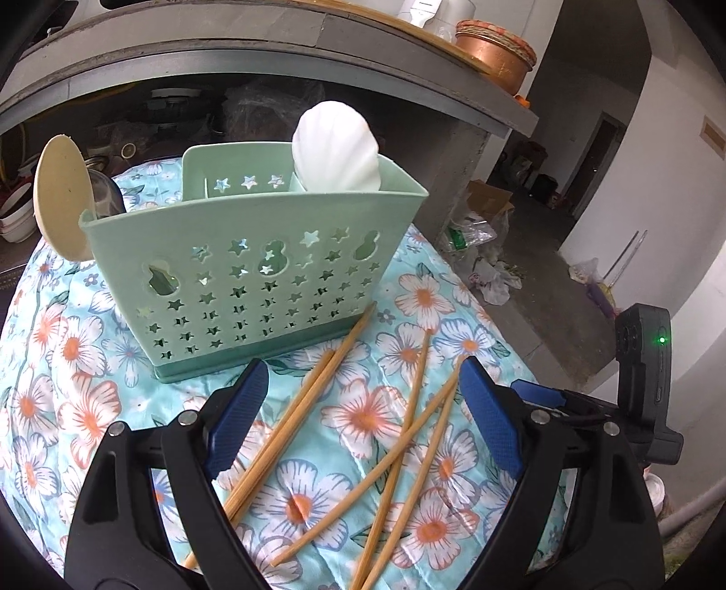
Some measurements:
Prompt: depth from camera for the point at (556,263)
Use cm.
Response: 198

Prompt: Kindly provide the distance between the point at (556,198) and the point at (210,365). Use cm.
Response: 486

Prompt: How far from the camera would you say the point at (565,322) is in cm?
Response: 137

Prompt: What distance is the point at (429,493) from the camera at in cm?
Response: 16

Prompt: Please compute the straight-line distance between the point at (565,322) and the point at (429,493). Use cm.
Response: 168

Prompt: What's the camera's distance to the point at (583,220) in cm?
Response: 190

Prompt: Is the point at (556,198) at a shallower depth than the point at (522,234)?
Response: no

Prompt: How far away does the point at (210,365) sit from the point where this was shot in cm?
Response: 18

